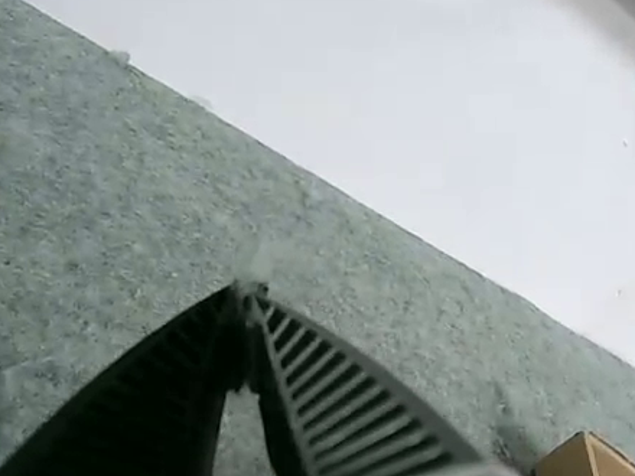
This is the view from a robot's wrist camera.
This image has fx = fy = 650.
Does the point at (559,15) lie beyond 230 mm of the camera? yep
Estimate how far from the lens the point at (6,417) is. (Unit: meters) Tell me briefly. The range from the camera to the point at (6,417) is 0.217 m.
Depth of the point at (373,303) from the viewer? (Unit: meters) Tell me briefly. The camera sees the point at (373,303) at a depth of 0.418 m.
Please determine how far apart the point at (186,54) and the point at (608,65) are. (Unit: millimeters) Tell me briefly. Going straight from the point at (186,54) to the point at (608,65) covers 292 mm.
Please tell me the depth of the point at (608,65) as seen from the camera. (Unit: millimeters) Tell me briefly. From where the picture was taken, the point at (608,65) is about 459 mm away.
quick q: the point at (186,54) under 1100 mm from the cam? yep
